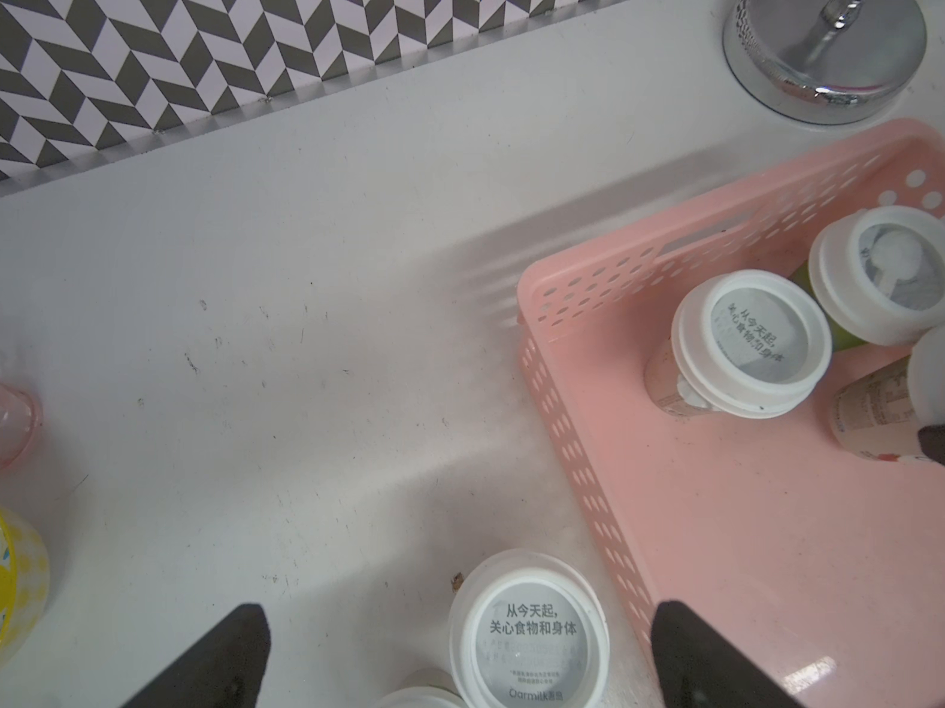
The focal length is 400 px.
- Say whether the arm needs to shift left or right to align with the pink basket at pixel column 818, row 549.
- Right.
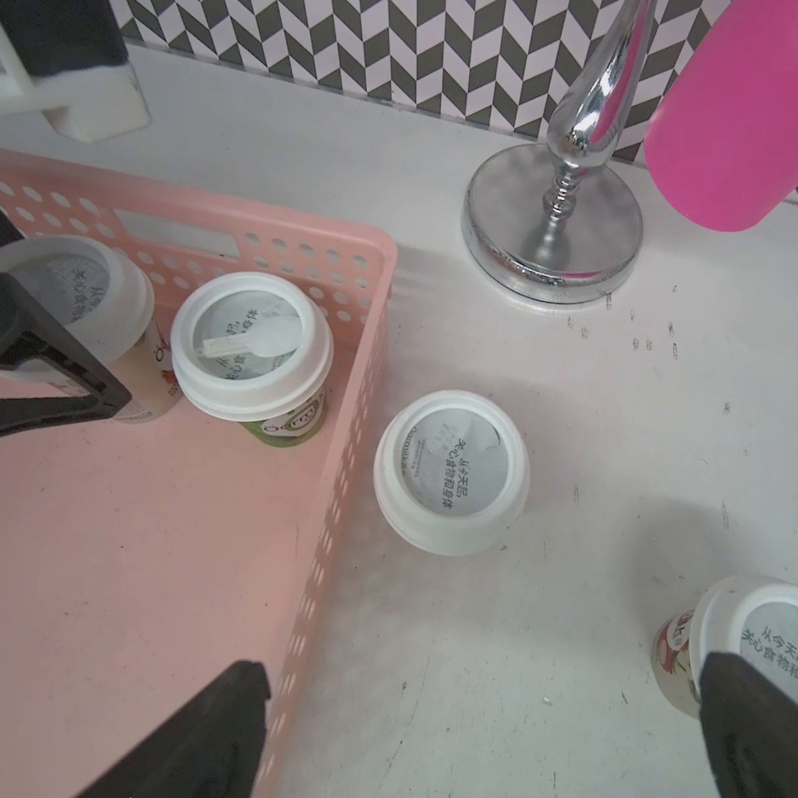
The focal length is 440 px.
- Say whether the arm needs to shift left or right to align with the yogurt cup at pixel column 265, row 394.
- Left.
